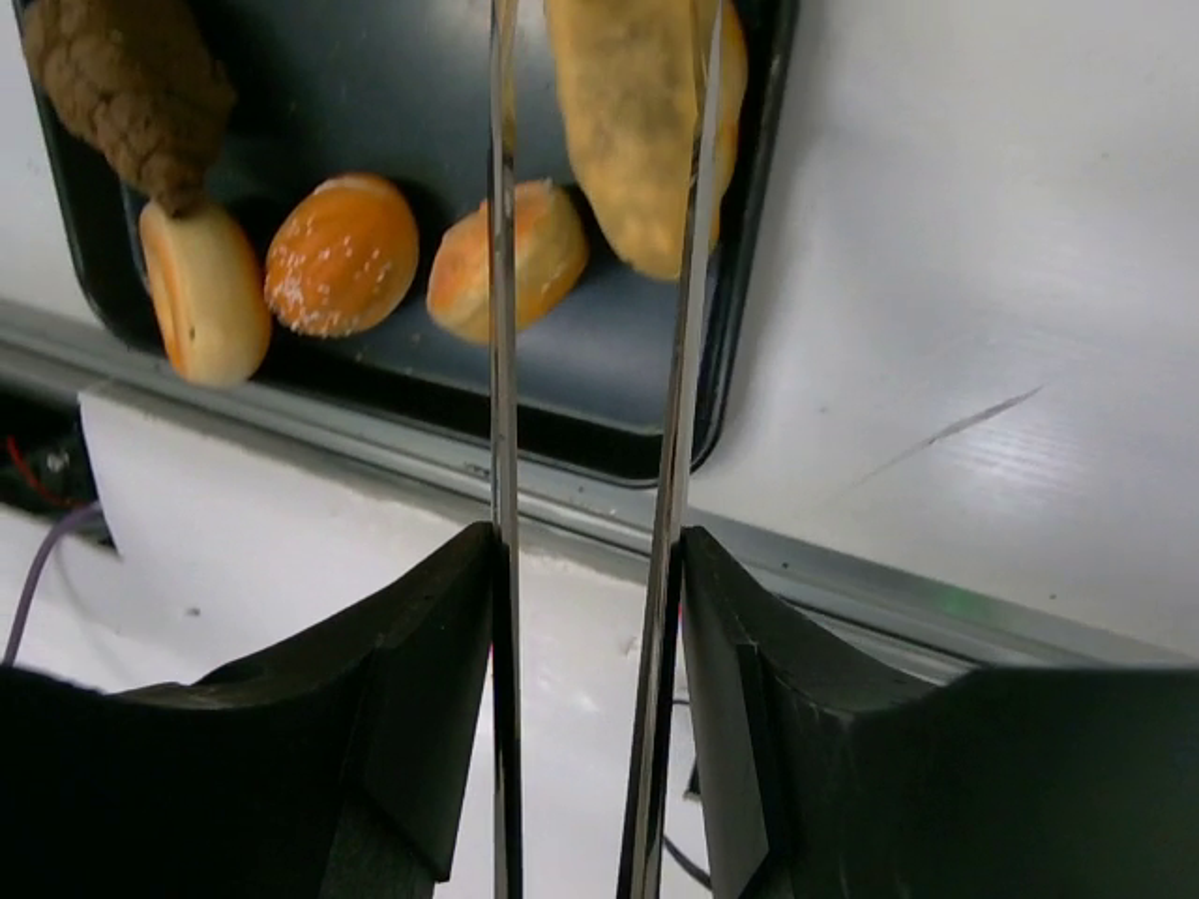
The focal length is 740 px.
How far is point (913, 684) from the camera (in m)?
0.071
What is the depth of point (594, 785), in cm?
41.4
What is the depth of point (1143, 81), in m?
0.212
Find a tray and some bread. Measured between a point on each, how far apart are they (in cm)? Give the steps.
Tray: pixel (368, 85), depth ≈ 29.9 cm
Bread: pixel (343, 257), depth ≈ 28.8 cm
Difference across the image ≈ 7.4 cm
Depth difference = 29.9 - 28.8 = 1.1 cm
Straight-line distance = sqrt(difference across the image^2 + depth difference^2) = sqrt(7.4^2 + 1.1^2) = 7.5 cm
